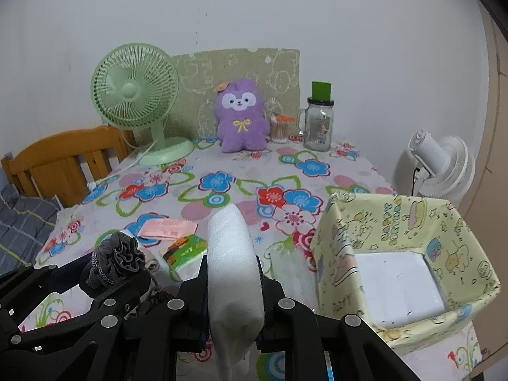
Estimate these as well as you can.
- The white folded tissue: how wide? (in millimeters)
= 21
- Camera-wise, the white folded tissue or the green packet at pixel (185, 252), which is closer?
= white folded tissue
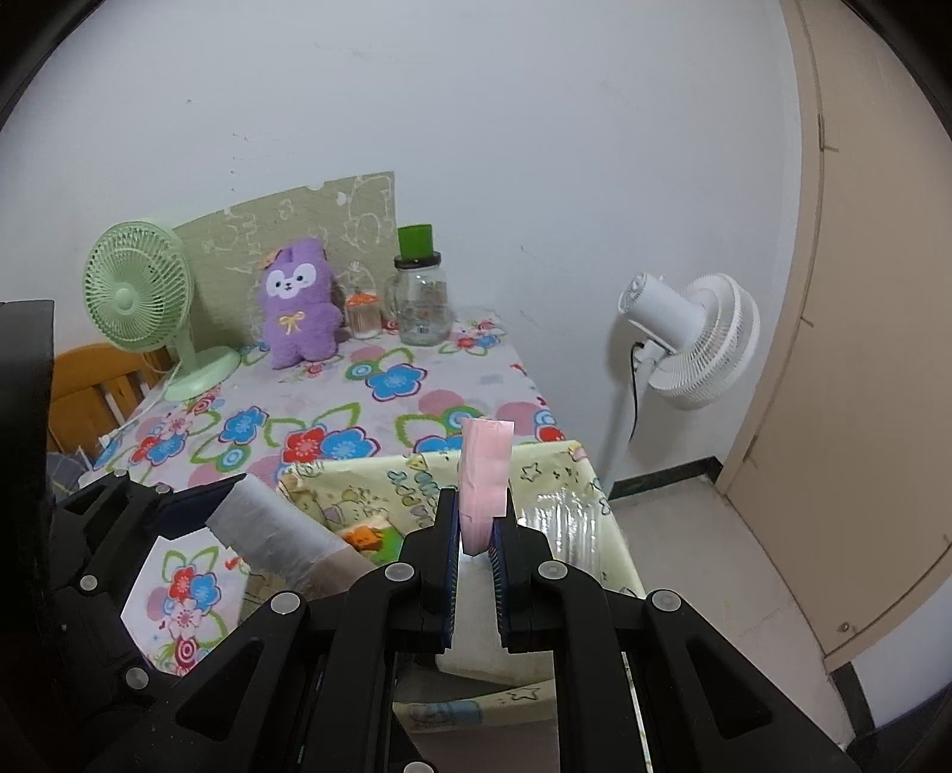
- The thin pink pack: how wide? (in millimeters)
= 14
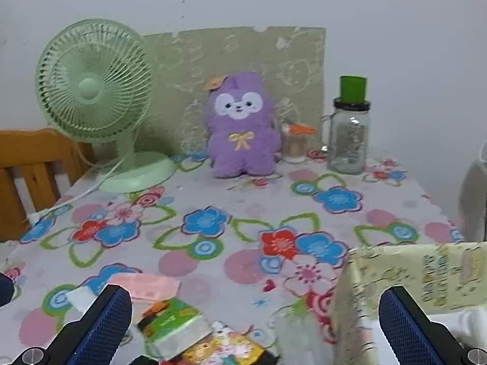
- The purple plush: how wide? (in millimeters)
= 131
